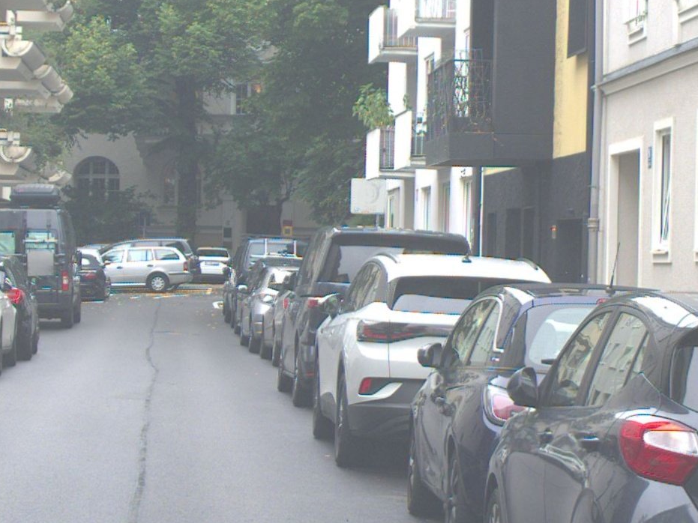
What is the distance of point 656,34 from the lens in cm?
3061

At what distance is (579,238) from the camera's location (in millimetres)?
36253

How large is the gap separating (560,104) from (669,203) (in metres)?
6.87

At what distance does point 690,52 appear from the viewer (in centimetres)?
2904

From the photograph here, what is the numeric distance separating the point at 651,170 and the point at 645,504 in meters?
23.5

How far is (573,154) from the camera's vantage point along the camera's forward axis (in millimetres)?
36726

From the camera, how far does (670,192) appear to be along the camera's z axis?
30.0m

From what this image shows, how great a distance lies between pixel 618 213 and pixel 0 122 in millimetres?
40320

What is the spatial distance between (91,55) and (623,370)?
69.5 meters

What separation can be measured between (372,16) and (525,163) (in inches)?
1120

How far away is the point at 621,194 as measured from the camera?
3271 centimetres

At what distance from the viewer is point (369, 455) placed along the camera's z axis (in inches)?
748

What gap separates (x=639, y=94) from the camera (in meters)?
32.0

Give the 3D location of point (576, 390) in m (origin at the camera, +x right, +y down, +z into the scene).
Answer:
(0.96, 0.54, 10.97)

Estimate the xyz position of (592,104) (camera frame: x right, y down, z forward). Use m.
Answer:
(3.33, -2.14, 35.46)

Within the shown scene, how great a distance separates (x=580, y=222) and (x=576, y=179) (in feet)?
2.30

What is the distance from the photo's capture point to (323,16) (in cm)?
6581

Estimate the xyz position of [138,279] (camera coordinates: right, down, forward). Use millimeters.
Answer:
(-6535, 569, 79506)
